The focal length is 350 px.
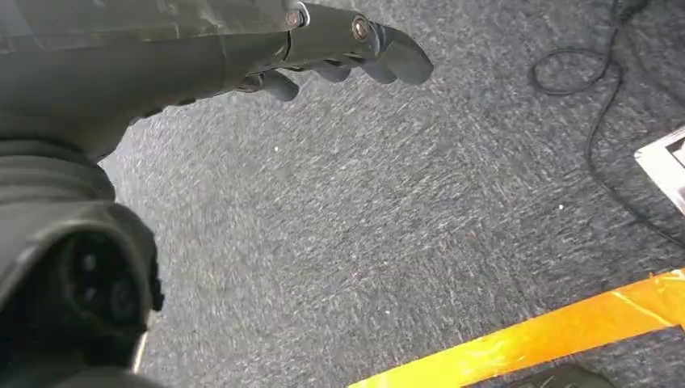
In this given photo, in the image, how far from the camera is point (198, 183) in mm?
986

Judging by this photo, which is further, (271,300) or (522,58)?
(271,300)

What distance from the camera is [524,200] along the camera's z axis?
52.5 cm

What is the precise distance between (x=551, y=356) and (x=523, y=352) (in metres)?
0.036

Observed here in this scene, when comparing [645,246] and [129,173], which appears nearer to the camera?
[645,246]

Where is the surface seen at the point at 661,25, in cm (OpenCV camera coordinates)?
(42.2, -22.9, 46.1)

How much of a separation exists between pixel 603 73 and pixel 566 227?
226 mm

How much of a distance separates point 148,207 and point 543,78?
114.4 cm

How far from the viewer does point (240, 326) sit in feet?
2.761

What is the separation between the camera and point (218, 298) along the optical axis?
35.12 inches

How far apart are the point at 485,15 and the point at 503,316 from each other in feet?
1.635

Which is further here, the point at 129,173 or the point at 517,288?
the point at 129,173

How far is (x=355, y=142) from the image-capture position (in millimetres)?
709

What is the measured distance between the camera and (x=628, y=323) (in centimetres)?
44.1

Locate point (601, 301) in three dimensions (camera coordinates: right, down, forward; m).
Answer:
(0.339, 0.142, 0.458)

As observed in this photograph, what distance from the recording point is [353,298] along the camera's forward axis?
0.677 m

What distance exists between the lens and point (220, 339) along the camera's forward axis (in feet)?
2.871

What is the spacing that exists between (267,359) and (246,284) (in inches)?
7.00

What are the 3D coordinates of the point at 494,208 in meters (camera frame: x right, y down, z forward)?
(0.232, 0.021, 0.548)

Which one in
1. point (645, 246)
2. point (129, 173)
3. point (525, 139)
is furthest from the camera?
point (129, 173)

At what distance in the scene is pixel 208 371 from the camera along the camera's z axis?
0.889 metres

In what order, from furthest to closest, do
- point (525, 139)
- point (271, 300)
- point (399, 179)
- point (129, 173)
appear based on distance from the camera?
point (129, 173)
point (271, 300)
point (399, 179)
point (525, 139)

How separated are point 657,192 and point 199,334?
1.004 meters
